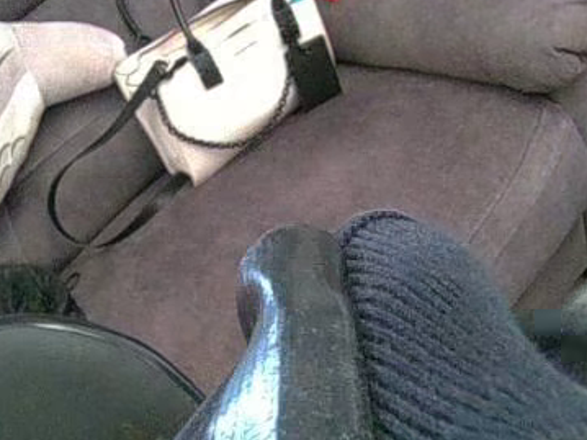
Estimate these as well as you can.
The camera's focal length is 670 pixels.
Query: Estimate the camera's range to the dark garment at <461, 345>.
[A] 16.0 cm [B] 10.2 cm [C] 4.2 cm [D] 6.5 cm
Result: D
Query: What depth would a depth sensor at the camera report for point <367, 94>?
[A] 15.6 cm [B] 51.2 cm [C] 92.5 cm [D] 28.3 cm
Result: C
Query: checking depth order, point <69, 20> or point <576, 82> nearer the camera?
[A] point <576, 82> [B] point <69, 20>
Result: A
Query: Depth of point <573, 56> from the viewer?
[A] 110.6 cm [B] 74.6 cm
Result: B
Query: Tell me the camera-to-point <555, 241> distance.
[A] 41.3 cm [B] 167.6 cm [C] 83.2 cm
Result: C
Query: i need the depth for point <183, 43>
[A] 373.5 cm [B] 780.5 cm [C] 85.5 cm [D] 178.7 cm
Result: C
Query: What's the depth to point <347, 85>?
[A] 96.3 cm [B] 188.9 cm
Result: A
